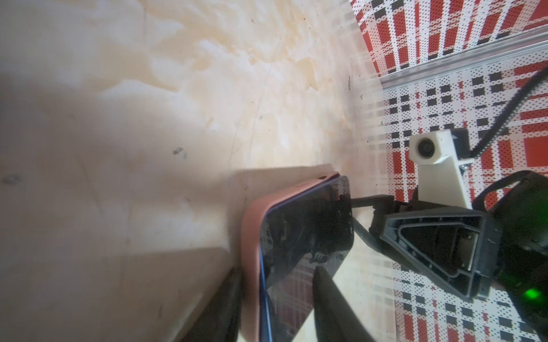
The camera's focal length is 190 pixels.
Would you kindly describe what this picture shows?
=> A flat, phone-like object with a glossy dark face and a pinkish edge is on a pale, mottled surface, with dark gripper fingertips at the bottom, black and white mechanical parts at the right, and a red and white patterned material behind them.
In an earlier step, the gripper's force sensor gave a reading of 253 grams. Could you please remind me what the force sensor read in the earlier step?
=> 253 grams
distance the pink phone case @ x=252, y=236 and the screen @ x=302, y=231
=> around 4.1 centimetres
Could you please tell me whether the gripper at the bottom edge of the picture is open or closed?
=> The gripper is open, with a gap between its dark fingertips.
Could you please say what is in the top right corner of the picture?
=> A red and white patterned material
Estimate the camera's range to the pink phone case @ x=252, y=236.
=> around 9.1 centimetres
